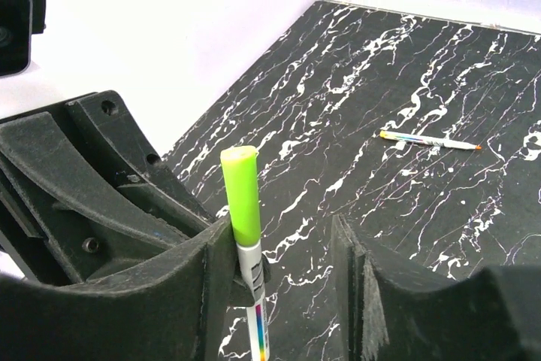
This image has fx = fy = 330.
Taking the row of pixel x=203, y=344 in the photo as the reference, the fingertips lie above it.
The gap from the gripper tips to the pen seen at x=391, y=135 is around 36.1 centimeters.
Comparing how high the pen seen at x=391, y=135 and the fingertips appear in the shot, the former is higher.
